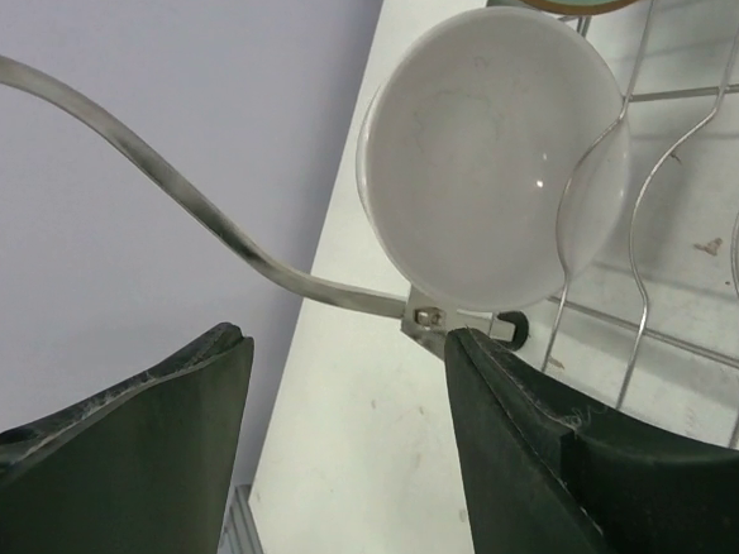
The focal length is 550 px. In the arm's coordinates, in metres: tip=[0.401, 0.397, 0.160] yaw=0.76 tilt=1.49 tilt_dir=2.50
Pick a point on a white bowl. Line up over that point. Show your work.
White bowl: pixel (496, 104)
Where the gripper would land: (696, 401)
Error right in the image ≈ 0.012 m (as if seen from straight overhead; perspective puts the point's pixel left of the landing spot)
Error up in the image ≈ 0.101 m
Image right, in the arm's axes = (cos(yaw), sin(yaw)) = (cos(0.76), sin(0.76)) = (0.725, 0.689)
Image up, in the arm's axes = (-sin(yaw), cos(yaw)) = (-0.689, 0.725)
Move = error right × image right + error up × image up = 0.012 × (0.725, 0.689) + 0.101 × (-0.689, 0.725) = (-0.061, 0.081) m
Goal = tip + move = (0.401, 0.397) + (-0.061, 0.081) = (0.340, 0.478) m
Length of the move = √((-0.061)² + 0.081²) = 0.101 m
Lined up to begin with (within 0.02 m)? 0.101 ≥ 0.02, so no
